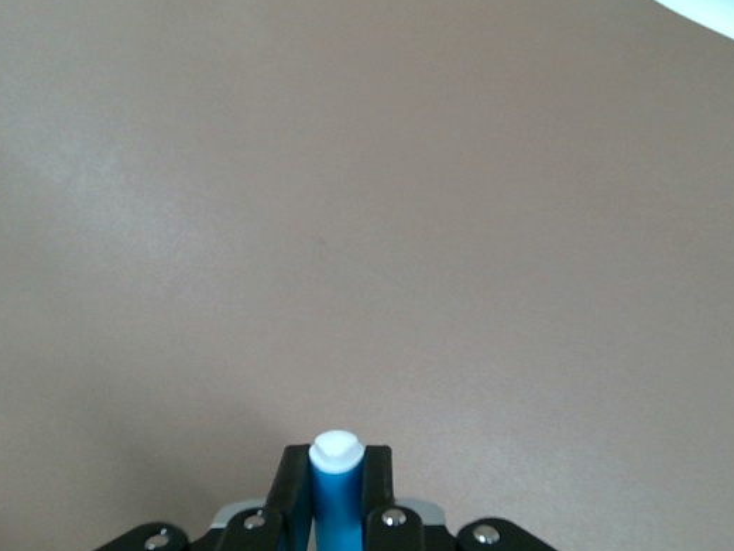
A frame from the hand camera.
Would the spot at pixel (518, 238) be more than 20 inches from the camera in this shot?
No
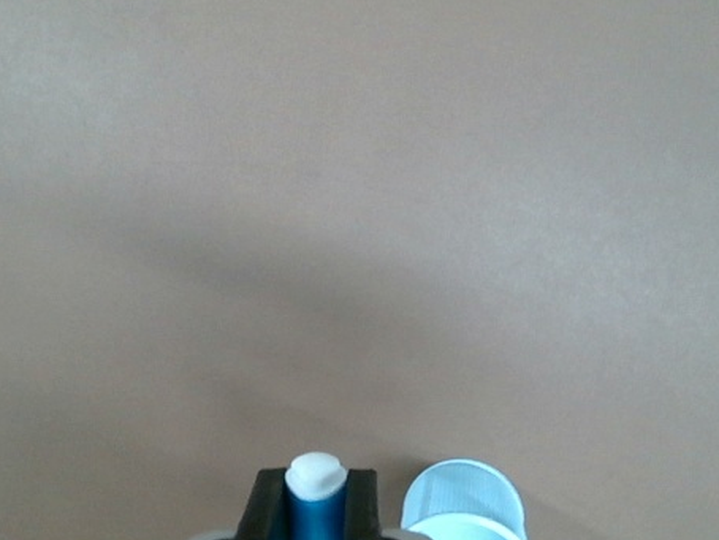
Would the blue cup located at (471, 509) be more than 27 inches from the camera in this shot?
No
